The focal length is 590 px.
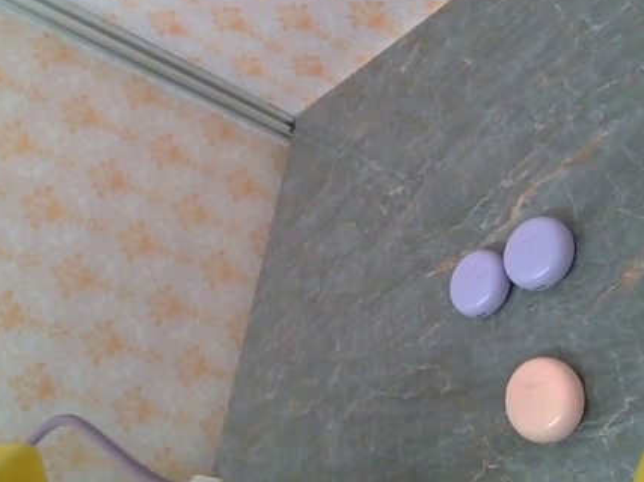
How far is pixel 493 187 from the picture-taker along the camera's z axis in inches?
18.16

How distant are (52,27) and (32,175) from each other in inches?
8.24

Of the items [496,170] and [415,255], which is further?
[415,255]

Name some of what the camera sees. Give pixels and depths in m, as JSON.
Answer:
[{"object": "patterned walls", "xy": [77, 196], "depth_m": 0.791}]

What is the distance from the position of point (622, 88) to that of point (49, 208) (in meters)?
0.676

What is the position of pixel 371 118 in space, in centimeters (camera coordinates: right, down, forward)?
(5.8, -14.2, 68.4)

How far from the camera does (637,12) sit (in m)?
0.397

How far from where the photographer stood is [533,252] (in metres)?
0.376

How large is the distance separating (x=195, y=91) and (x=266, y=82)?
0.107 meters

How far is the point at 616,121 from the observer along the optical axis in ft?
1.250

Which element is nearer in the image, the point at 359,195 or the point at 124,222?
the point at 359,195

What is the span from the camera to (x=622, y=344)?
1.058 ft

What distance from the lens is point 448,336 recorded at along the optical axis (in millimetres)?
447

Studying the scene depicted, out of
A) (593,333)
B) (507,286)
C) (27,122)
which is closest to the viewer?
(593,333)

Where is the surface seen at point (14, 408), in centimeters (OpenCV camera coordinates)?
(-36.6, 20.0, 70.4)

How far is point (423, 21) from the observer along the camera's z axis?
2.165 feet

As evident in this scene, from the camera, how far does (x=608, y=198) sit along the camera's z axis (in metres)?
0.365

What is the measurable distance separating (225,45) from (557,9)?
491mm
